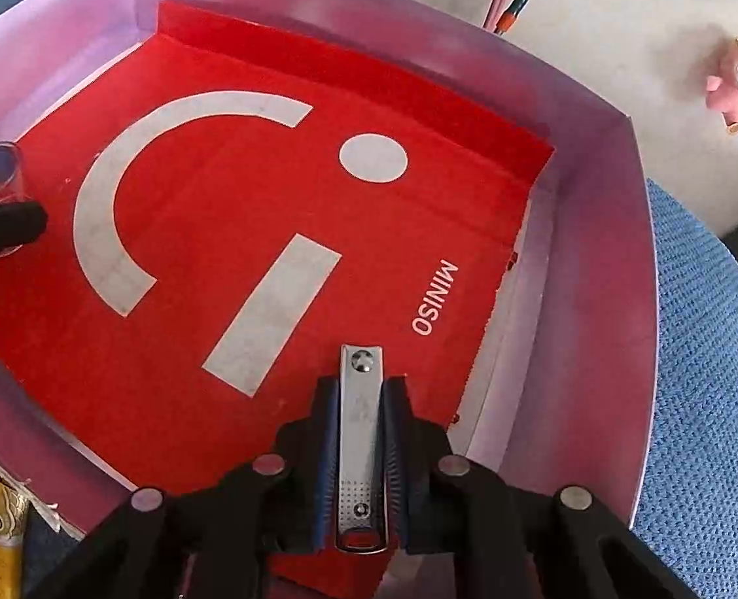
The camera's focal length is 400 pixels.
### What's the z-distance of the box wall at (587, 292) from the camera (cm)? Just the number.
13.0

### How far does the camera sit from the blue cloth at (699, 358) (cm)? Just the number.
18.2

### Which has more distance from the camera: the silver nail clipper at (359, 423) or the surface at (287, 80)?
surface at (287, 80)

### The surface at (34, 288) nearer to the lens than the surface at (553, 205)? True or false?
True.

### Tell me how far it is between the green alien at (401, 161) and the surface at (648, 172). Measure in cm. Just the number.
Not in the image.

